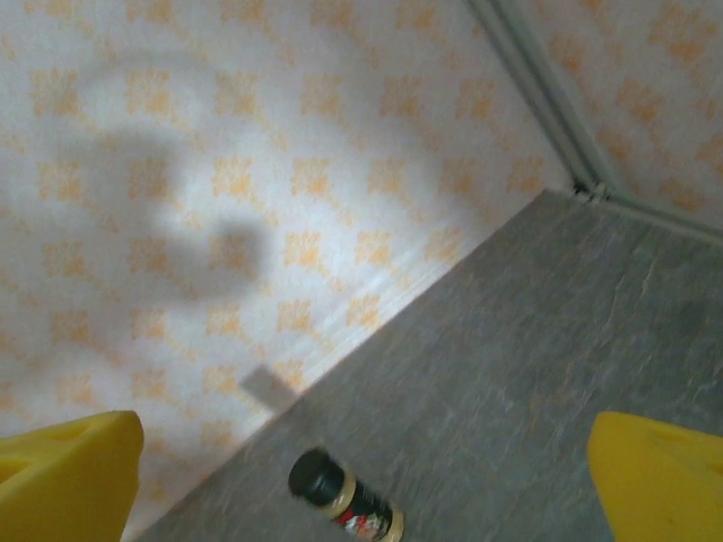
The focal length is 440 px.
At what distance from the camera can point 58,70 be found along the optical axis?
1.496ft

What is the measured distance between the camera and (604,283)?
418 mm

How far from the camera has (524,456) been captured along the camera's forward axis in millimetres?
348

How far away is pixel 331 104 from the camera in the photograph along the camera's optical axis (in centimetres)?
51.7

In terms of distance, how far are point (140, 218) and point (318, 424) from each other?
0.334 metres

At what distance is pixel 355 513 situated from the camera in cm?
34.6

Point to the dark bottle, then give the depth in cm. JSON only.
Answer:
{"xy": [339, 497], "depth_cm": 33.8}

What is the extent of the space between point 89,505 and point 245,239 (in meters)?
0.496

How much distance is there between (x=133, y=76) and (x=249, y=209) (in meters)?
0.186

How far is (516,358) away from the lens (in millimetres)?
425

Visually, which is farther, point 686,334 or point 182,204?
point 182,204

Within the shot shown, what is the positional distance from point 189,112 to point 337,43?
0.183 meters

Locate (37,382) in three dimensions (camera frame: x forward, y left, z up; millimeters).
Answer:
(573, 430, -151)

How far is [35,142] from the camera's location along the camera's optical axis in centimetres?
47.6

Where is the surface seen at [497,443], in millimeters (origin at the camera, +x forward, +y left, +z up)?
(372, -112, -149)

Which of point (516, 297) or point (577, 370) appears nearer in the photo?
point (577, 370)

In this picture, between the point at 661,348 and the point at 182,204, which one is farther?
the point at 182,204

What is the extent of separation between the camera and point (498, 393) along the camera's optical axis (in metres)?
0.409
